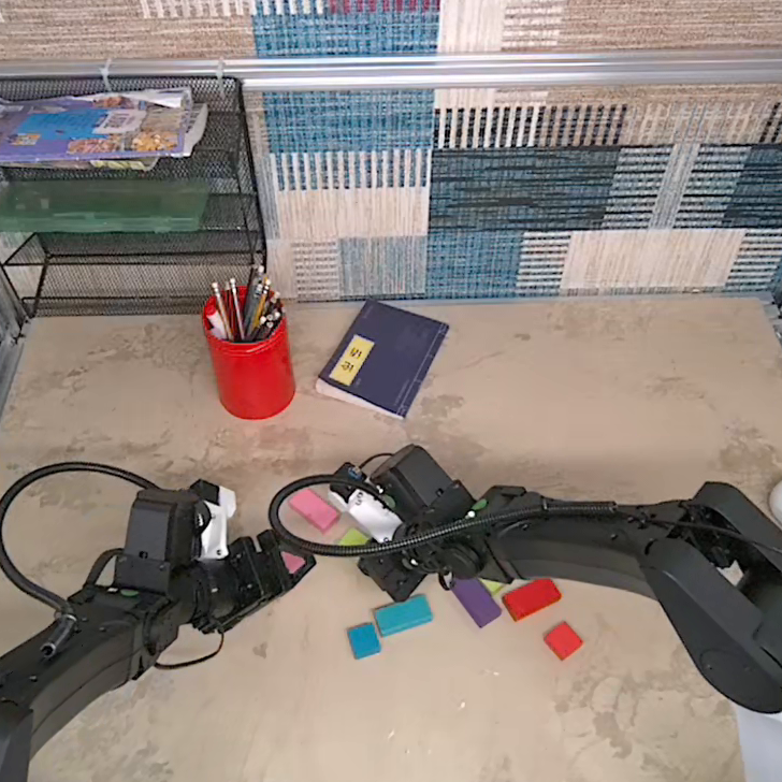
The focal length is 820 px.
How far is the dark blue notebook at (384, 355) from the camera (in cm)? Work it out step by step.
Real size ~ 15.0 cm
Endpoints: (336, 335), (431, 375)
Size in the image = sqrt((431 - 336)**2 + (375 - 335)**2) = 103 px
Distance from the camera = focal length * real size / size in the image = 820 * 15.0 / 103 = 119.4 cm
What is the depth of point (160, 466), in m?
1.061
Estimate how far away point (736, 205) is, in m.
1.156
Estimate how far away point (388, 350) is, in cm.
116.5
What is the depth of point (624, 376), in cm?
115.9
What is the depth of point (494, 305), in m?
1.261
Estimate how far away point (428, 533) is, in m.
0.794
